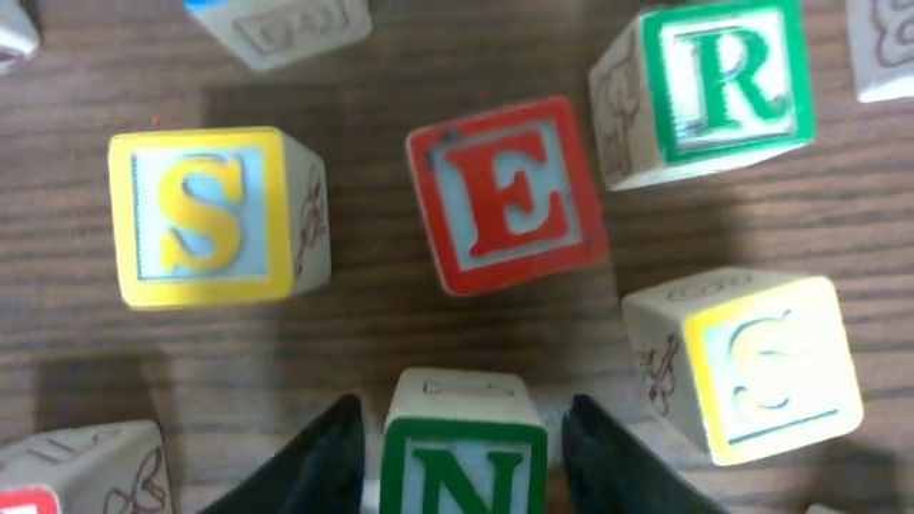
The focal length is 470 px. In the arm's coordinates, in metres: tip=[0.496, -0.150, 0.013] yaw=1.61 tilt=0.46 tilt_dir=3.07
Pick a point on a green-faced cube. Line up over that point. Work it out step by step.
Green-faced cube: pixel (703, 92)
Going straight down, the gripper lands at: (455, 421)
Gap right in the image ≈ 0.044 m
Gap up in the image ≈ 0.063 m
Image right, in the arm's axes = (cos(yaw), sin(yaw)) = (cos(1.61), sin(1.61)) = (-0.039, 0.999)
Image up, in the arm's axes = (-sin(yaw), cos(yaw)) = (-0.999, -0.039)
Move = gap right × image right + gap up × image up = 0.044 × (-0.039, 0.999) + 0.063 × (-0.999, -0.039) = (-0.065, 0.041) m
Goal = tip + move = (0.496, -0.150) + (-0.065, 0.041) = (0.431, -0.109) m
Length of the move = √((-0.065)² + 0.041²) = 0.077 m
Lined up before moving (within 0.02 m)? 0.077 ≥ 0.02, so no
